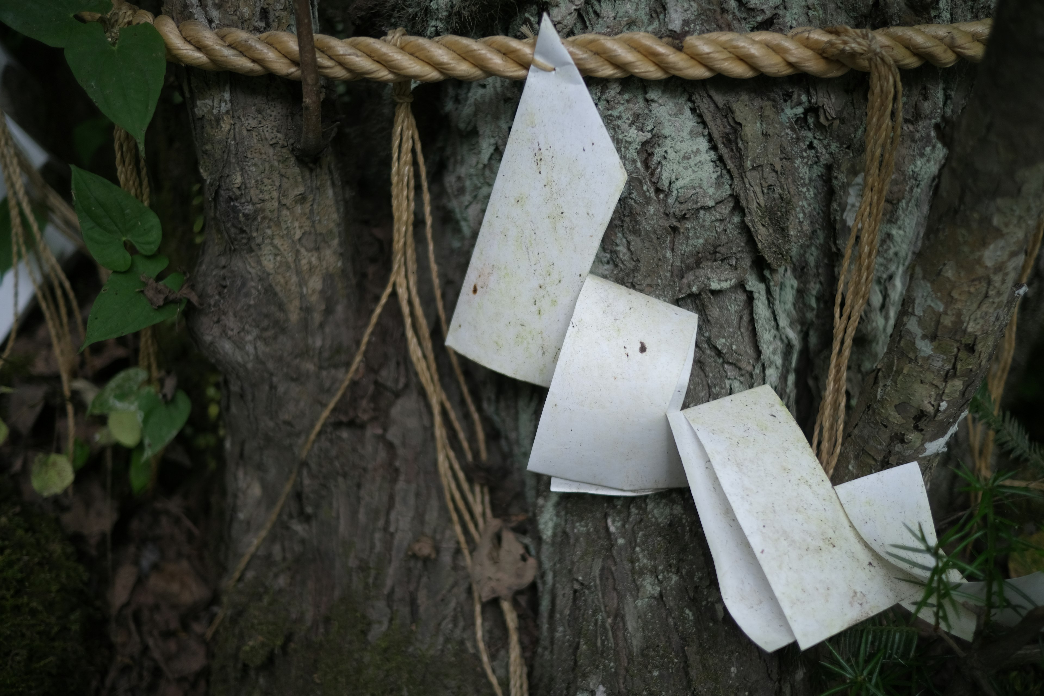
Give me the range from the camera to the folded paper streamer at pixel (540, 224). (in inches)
14.0 in.
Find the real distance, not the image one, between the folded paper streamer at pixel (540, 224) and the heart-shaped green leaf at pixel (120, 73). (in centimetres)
19.1 cm.
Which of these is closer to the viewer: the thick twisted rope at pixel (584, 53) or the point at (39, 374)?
The thick twisted rope at pixel (584, 53).
